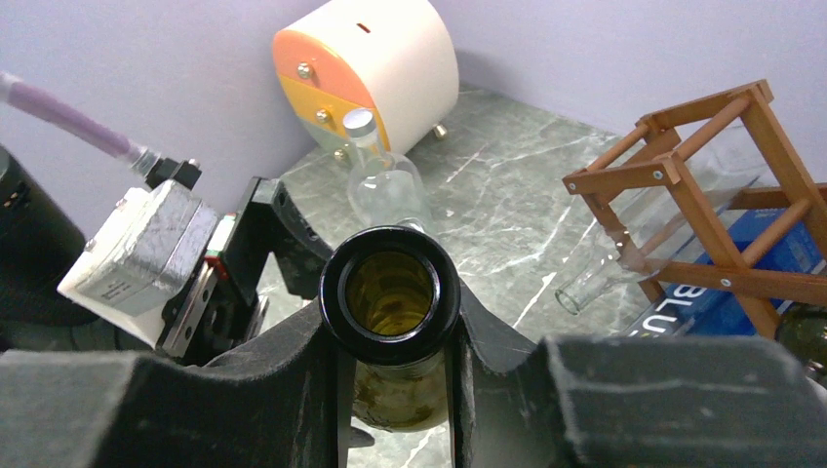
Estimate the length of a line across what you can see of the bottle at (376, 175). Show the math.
Physical span ≈ 8.2 cm
Opposite edges: (348, 183), (414, 166)
Apparent span = √((414 − 348)² + (183 − 166)²) = 68 px
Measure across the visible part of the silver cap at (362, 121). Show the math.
Physical span ≈ 3.2 cm
Opposite edges: (344, 127), (373, 118)
Apparent span = √((373 − 344)² + (127 − 118)²) = 30 px
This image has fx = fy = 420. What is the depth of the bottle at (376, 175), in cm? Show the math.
Depth = focal length × physical span ÷ apparent span = 420 × 8.2 ÷ 68 = 50.6 cm
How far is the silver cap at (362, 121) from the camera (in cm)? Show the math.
Depth = focal length × physical span ÷ apparent span = 420 × 3.2 ÷ 30 = 44.8 cm
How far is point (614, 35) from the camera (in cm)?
57.2
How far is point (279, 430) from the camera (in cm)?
6.5
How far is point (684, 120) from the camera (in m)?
0.419
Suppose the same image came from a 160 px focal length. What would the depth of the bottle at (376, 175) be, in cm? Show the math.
Depth = focal length × physical span ÷ apparent span = 160 × 8.2 ÷ 68 = 19.3 cm
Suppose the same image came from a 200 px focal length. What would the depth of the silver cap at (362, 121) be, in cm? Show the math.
Depth = focal length × physical span ÷ apparent span = 200 × 3.2 ÷ 30 = 21.3 cm
